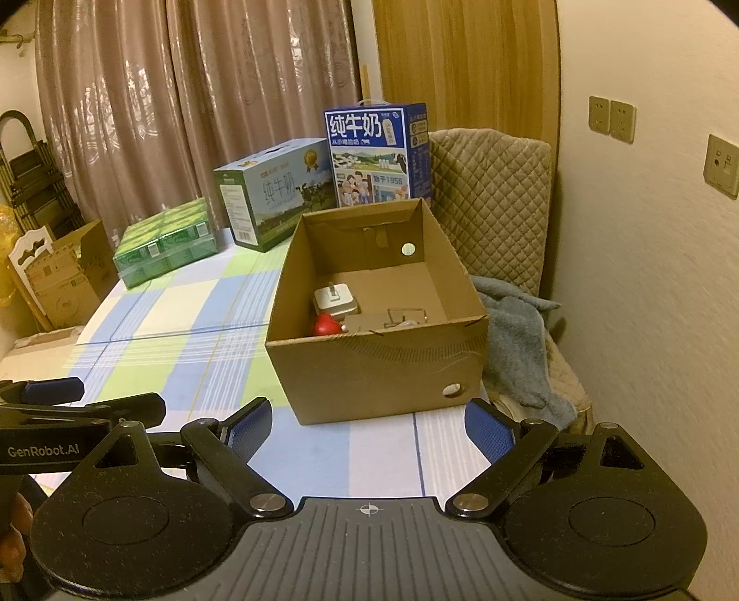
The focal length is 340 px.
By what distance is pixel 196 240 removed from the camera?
0.727 m

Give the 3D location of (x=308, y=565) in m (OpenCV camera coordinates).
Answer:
(-0.009, 0.037, 0.042)

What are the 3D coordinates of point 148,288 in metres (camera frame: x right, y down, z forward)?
(-0.527, -0.074, 0.696)

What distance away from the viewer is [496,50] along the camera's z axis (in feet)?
2.043

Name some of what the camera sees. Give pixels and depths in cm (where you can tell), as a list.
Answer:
- open cardboard box [379,370]: 33.0 cm
- silvery tin [335,301]: 51.6 cm
- wire clip [407,319]

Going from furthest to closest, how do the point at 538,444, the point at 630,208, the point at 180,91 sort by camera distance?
the point at 180,91 → the point at 630,208 → the point at 538,444

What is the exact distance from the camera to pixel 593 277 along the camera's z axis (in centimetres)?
77.1

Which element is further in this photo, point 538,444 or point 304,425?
point 304,425

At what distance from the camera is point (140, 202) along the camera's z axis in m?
1.532

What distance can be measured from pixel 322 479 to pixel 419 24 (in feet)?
2.989

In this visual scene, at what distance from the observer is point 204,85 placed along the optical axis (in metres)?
1.209

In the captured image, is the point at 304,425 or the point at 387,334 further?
the point at 304,425

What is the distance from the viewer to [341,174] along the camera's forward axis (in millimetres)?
778

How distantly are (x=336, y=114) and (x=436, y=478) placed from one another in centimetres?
72.9

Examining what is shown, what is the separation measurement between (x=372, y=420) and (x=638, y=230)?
0.677 meters

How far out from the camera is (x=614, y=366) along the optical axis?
716mm

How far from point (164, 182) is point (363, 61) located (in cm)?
119.0

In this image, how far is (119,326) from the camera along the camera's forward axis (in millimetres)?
592
